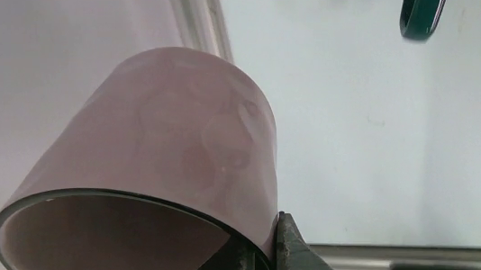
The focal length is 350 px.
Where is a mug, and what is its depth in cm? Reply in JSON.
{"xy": [158, 175], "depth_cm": 9.1}
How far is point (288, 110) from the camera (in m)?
0.343
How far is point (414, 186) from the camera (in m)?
0.356
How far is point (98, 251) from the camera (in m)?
0.138
